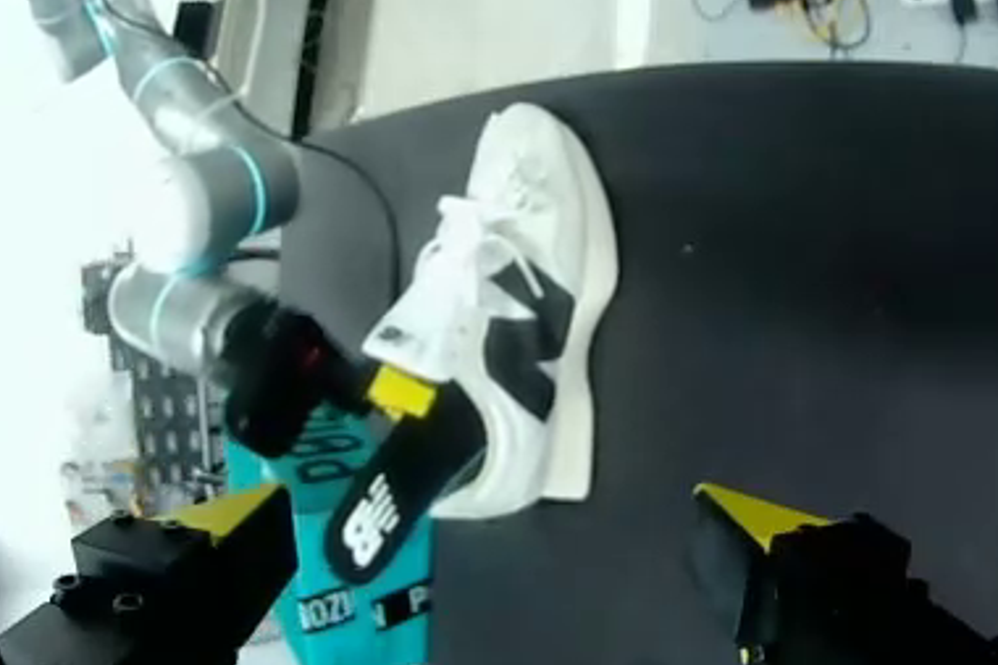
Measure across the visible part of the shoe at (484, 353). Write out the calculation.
Physical size ≈ 27.9 cm
Edges: (463, 517), (517, 105)
Size in the image = √((517 − 463)² + (517 − 105)²) = 416 px
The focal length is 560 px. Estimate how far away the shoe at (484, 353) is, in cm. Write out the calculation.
Depth = focal length × physical size ÷ size in the image = 560 × 27.9 ÷ 416 = 37.6 cm
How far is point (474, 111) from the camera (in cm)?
49.5
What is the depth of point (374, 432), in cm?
67.6
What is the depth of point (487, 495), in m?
0.34
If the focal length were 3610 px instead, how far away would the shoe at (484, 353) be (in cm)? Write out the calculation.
Depth = focal length × physical size ÷ size in the image = 3610 × 27.9 ÷ 416 = 242.1 cm
